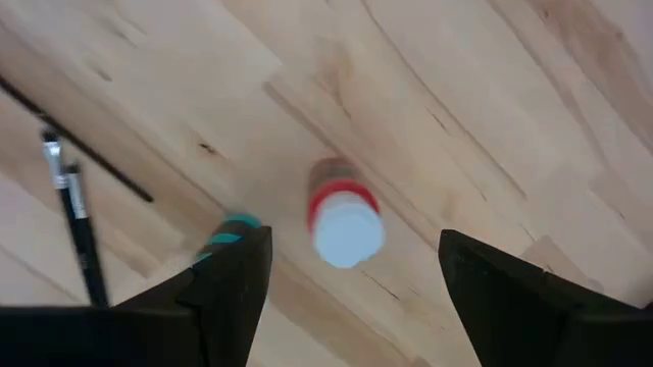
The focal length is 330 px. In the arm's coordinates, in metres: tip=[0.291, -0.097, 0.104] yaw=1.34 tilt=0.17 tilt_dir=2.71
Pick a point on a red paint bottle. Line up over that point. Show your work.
Red paint bottle: at (346, 218)
Going straight down, the gripper lands at: (354, 226)
Gap right in the picture ≈ -0.003 m
Gap up in the picture ≈ 0.003 m
Picture right, in the arm's axes = (cos(yaw), sin(yaw)) = (cos(1.34), sin(1.34)) = (0.229, 0.973)
Picture up, in the arm's axes = (-sin(yaw), cos(yaw)) = (-0.973, 0.229)
Move = gap right × picture right + gap up × picture up = -0.003 × (0.229, 0.973) + 0.003 × (-0.973, 0.229) = (-0.004, -0.002) m
Goal = tip + move = (0.291, -0.097) + (-0.004, -0.002) = (0.287, -0.099) m
Distance to move = √((-0.004)² + (-0.002)²) = 0.004 m
Lined up to begin with (within 0.02 m)? 0.004 < 0.02, so yes
